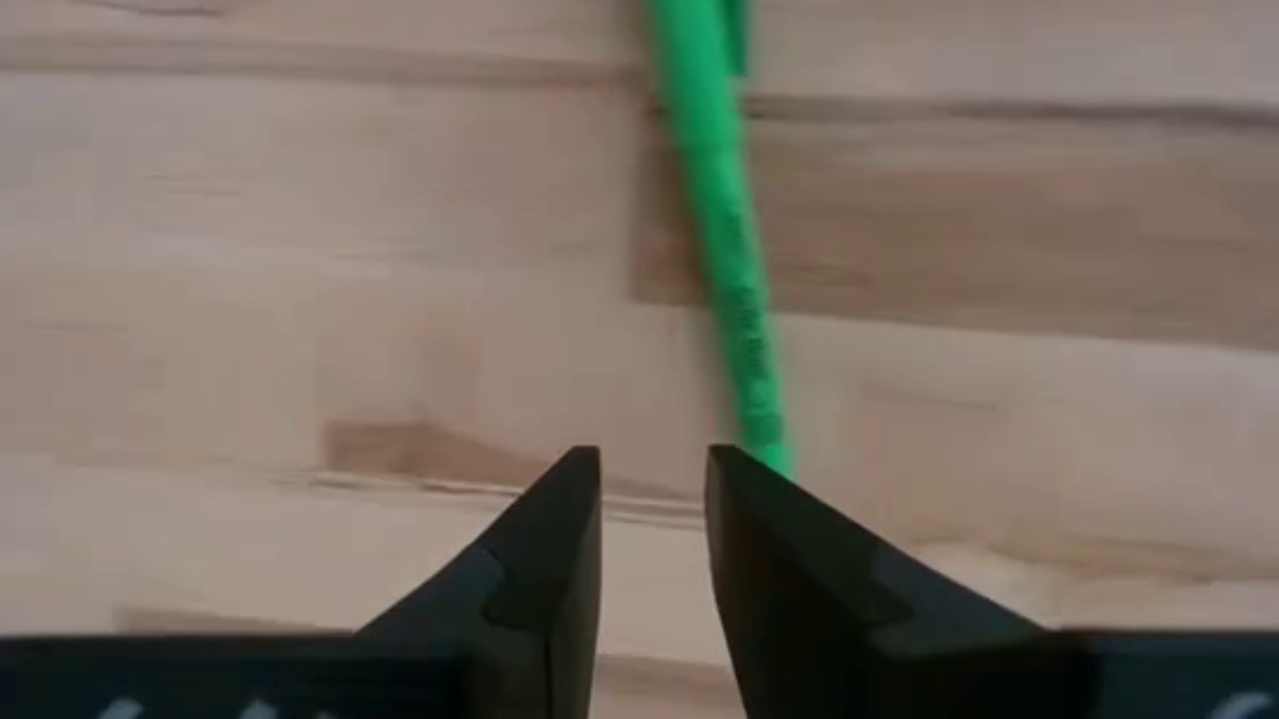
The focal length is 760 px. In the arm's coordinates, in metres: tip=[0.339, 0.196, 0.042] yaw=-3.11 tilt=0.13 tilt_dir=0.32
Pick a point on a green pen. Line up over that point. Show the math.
Green pen: at (722, 232)
Where the gripper would land: (671, 348)
Gap right in the image ~ 0.008 m
Gap up in the image ~ 0.026 m
Image right, in the arm's axes = (cos(yaw), sin(yaw)) = (cos(-3.11), sin(-3.11)) = (-1.000, -0.032)
Image up, in the arm's axes = (-sin(yaw), cos(yaw)) = (0.032, -1.000)
Move = gap right * image right + gap up * image up = 0.008 * (-1.000, -0.032) + 0.026 * (0.032, -1.000) = (-0.007, -0.026) m
Goal = tip + move = (0.339, 0.196) + (-0.007, -0.026) = (0.332, 0.170) m
Distance to move = sqrt((-0.007)**2 + (-0.026)**2) = 0.027 m
Lined up before the move (within 0.02 m)? 0.027 >= 0.02, so no
